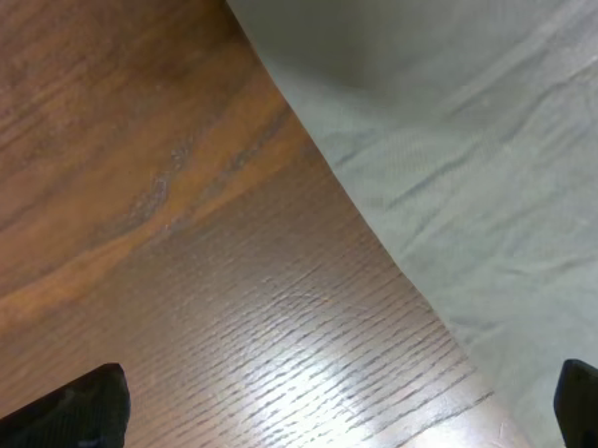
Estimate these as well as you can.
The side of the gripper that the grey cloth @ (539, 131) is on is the right.
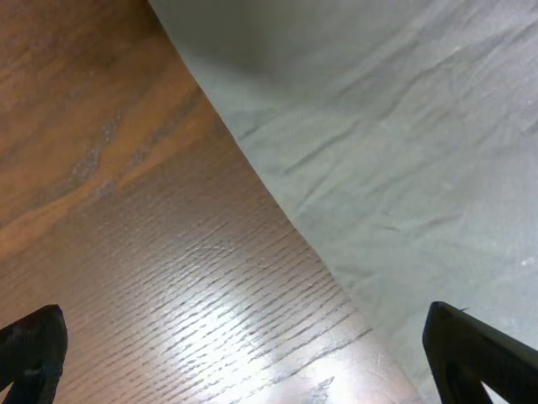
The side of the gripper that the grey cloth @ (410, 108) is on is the right.
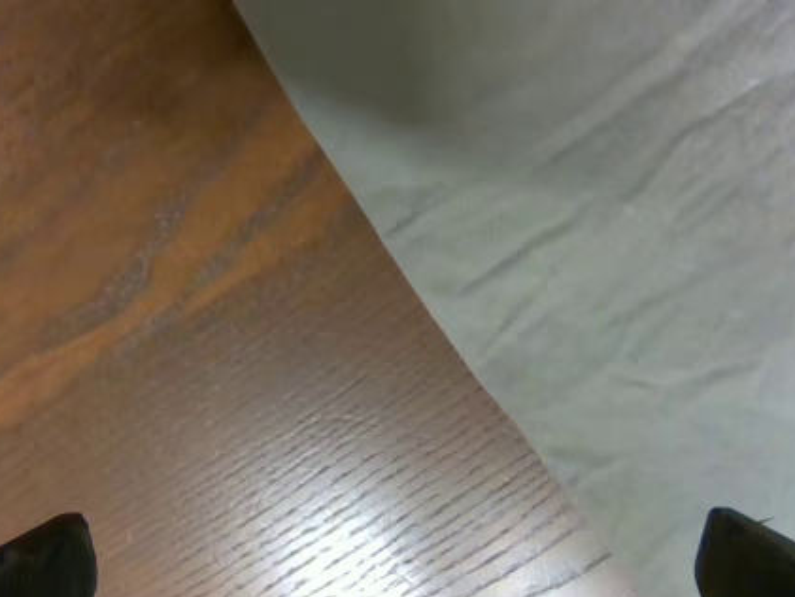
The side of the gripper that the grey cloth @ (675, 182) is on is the right.
